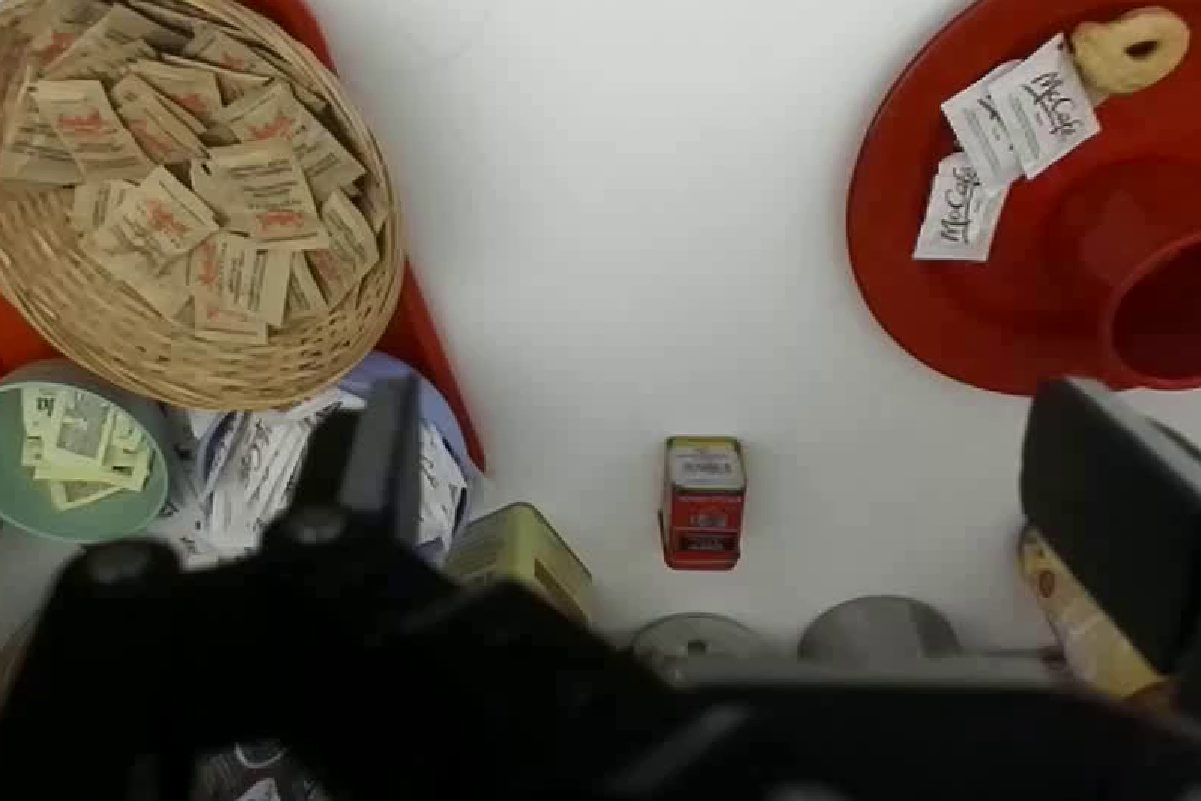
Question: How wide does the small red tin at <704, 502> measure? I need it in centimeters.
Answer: 4.8 cm

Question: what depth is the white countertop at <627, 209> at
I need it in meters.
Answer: 0.589 m

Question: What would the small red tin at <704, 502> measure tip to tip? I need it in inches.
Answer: 3.3 in

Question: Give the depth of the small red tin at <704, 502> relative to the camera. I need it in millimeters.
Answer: 651 mm

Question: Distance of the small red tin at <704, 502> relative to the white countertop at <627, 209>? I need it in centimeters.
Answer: 18.7 cm

